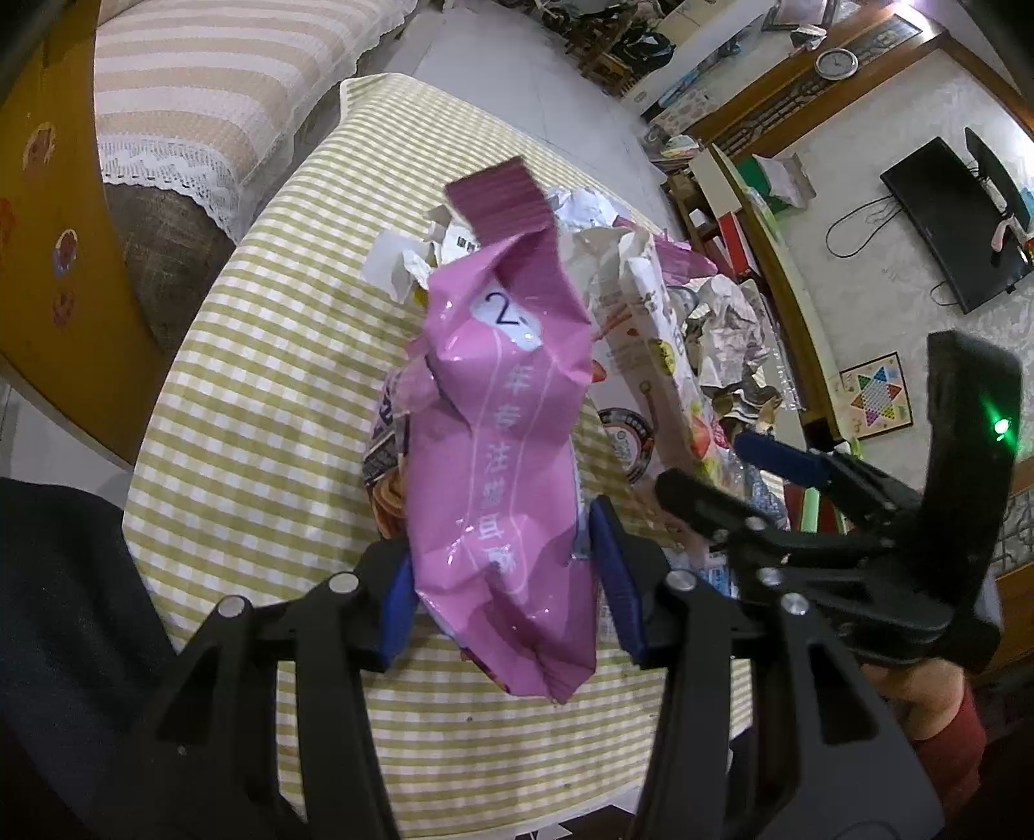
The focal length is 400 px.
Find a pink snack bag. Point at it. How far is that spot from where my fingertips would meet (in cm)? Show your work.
Where the fingertips would meet: pixel (516, 510), depth: about 13.1 cm
Pink snack bag: pixel (493, 383), depth: about 8.2 cm
Ahead = object depth - fingertip depth = 8.2 - 13.1 = -4.9 cm
Right of the fingertips: about -0.5 cm
Down from the fingertips: about -4.0 cm
Straight-line distance = sqrt(ahead^2 + right^2 + down^2) = sqrt((-4.9)^2 + (-0.5)^2 + (-4.0)^2) = 6.3 cm
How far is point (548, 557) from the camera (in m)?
0.099
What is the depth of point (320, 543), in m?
0.132
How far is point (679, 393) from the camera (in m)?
0.140
